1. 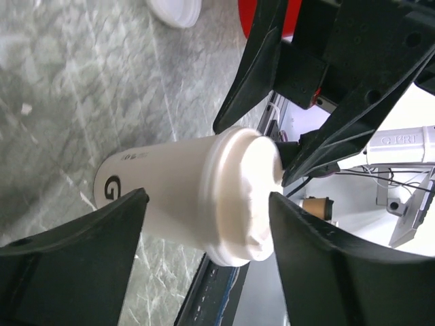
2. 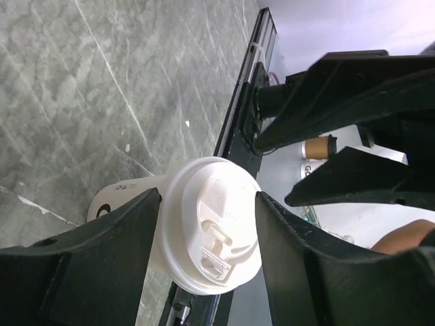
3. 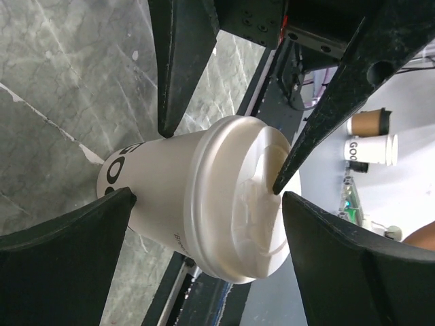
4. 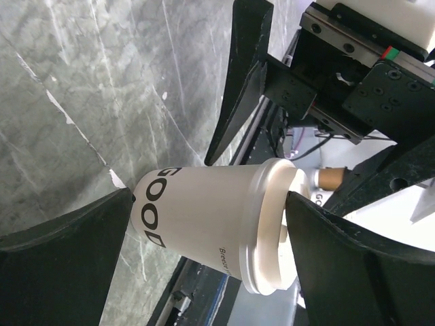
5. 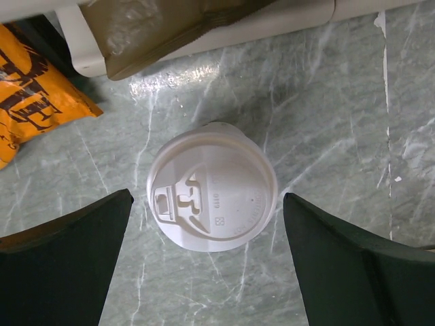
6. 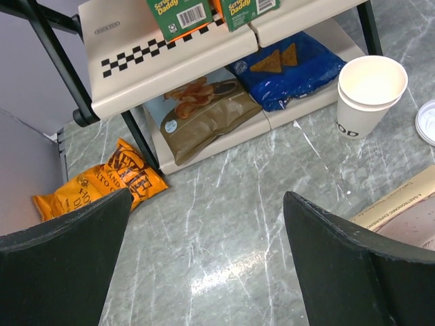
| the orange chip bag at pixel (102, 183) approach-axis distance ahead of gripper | 0.22 meters. |
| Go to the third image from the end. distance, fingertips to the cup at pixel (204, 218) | 0.02 meters. |
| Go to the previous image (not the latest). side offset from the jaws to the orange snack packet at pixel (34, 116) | Left 0.16 meters. |
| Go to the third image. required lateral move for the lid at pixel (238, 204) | Right. |
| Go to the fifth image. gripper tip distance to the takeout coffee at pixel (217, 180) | 0.02 meters. |
